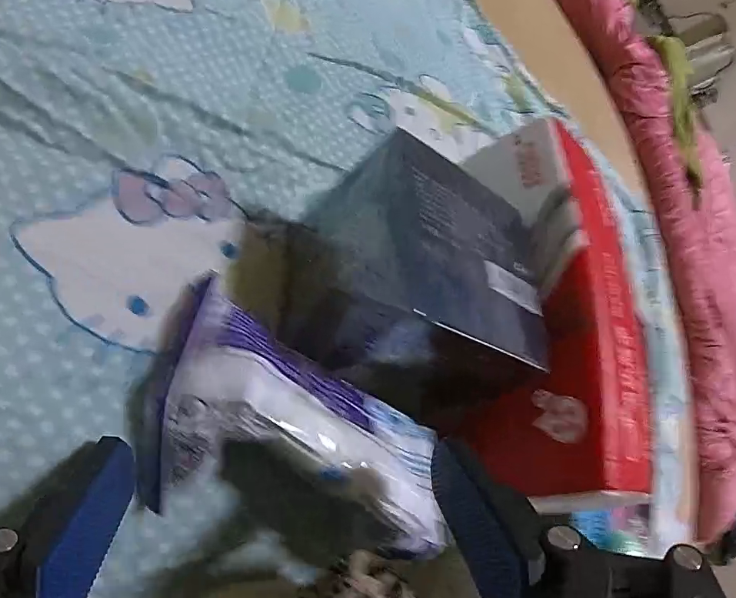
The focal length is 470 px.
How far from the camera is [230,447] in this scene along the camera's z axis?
131 mm

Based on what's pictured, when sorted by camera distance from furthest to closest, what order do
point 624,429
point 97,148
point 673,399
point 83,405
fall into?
point 673,399 → point 624,429 → point 97,148 → point 83,405

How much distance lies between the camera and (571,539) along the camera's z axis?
0.244 ft

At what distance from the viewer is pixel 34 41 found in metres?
0.115

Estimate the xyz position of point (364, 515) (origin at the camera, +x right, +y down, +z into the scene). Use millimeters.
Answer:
(1, 63, 129)

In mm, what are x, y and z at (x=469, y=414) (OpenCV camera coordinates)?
(42, 46, 184)

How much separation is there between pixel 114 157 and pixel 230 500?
4.57 inches

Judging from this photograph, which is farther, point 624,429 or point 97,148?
point 624,429

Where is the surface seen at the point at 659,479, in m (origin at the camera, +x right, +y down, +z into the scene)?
(0.364, 0.207, 0.464)

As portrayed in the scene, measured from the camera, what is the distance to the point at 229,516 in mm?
127

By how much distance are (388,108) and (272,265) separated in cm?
13.6

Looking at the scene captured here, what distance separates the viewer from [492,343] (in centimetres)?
14.0

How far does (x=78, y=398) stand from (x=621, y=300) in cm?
20.4

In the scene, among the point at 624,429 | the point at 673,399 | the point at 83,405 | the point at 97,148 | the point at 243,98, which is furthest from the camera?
the point at 673,399

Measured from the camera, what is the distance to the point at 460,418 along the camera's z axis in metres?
0.188

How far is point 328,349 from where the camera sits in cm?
14.6

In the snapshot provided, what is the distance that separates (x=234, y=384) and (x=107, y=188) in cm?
7.7

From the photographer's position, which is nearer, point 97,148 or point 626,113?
point 97,148

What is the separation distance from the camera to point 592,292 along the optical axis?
0.167 metres

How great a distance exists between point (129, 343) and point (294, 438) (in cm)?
5.5

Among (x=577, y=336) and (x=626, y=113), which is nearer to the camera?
(x=577, y=336)

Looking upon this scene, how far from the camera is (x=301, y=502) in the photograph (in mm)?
147

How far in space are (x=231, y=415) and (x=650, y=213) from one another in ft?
3.104
